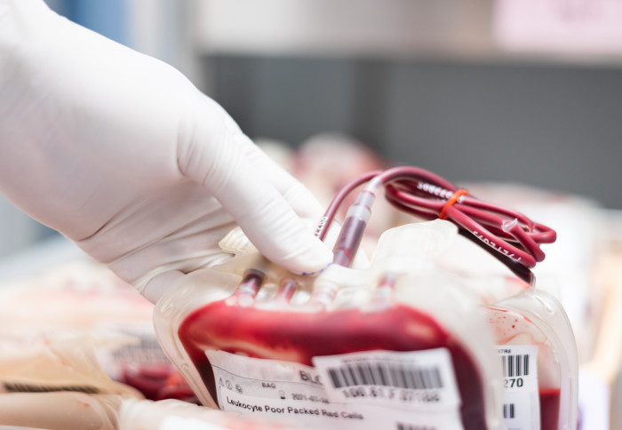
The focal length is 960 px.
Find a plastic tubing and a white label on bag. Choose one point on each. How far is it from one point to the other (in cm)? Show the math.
Plastic tubing: at (434, 205), depth ≈ 47.9 cm
White label on bag: at (391, 378), depth ≈ 39.2 cm
Offset in the image plane ≈ 7.8 cm
Depth offset = 47.9 − 39.2 = 8.7 cm
Straight-line distance = √(offset in the image plane² + depth offset²) = √(7.8² + 8.7²) = 11.7 cm
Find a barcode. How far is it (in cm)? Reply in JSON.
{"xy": [386, 376], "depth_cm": 39.2}
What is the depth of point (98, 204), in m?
0.44
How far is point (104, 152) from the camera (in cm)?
42.2
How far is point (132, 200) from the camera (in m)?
0.45
